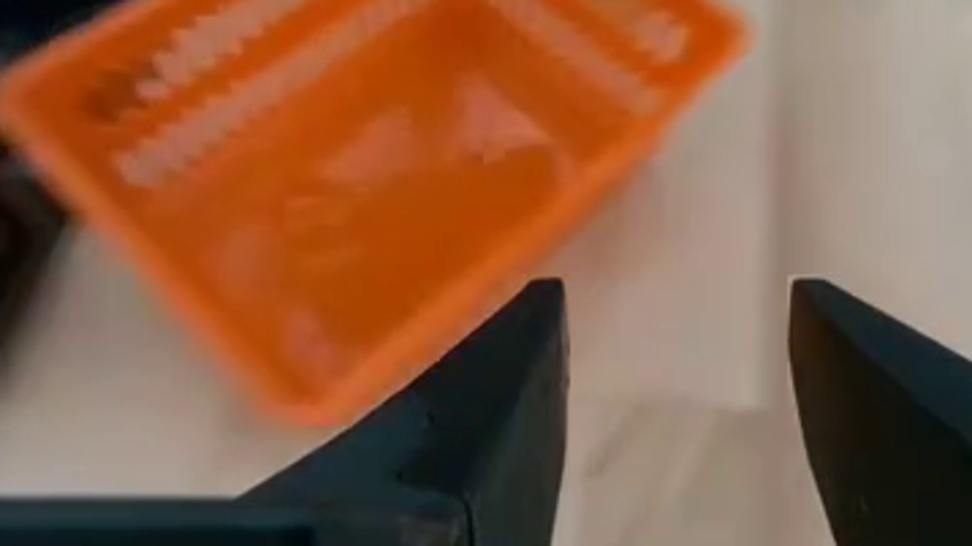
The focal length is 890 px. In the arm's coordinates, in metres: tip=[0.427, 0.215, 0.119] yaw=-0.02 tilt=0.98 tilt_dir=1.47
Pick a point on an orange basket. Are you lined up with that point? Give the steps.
Orange basket: at (351, 115)
Where the gripper would land if lowered vertically: (586, 543)
Error right in the picture ≈ -0.076 m
Error up in the picture ≈ 0.123 m
Picture right, in the arm's axes = (cos(yaw), sin(yaw)) = (cos(-0.02), sin(-0.02)) = (1.000, -0.020)
Picture up, in the arm's axes = (-sin(yaw), cos(yaw)) = (0.020, 1.000)
Move = error right × picture right + error up × picture up = -0.076 × (1.000, -0.020) + 0.123 × (0.020, 1.000) = (-0.074, 0.125) m
Target = tip + move = (0.427, 0.215) + (-0.074, 0.125) = (0.353, 0.340) m
Length of the move = √((-0.074)² + 0.125²) = 0.145 m
Lined up (within 0.02 m)? 0.145 ≥ 0.02, so no
